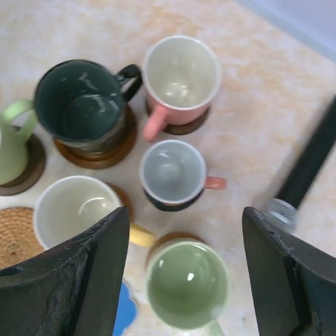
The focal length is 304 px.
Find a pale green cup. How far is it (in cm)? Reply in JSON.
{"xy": [187, 283], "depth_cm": 35.5}
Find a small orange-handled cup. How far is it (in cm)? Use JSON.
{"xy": [173, 171], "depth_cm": 34.3}
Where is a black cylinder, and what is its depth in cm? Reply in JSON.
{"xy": [310, 157], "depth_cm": 40.9}
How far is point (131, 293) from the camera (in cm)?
38.5
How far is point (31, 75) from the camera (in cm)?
40.3
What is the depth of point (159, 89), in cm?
36.2
